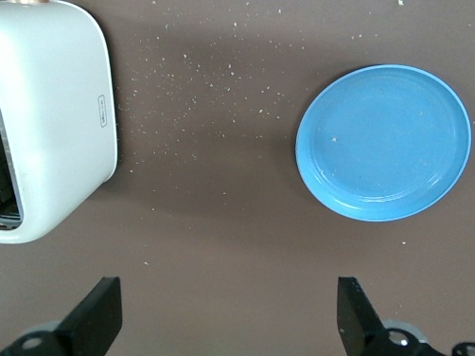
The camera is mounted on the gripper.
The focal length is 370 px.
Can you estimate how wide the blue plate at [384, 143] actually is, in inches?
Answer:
7.8
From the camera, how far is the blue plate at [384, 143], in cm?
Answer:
44.1
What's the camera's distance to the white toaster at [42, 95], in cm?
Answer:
31.6
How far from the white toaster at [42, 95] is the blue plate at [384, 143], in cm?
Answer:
36.6
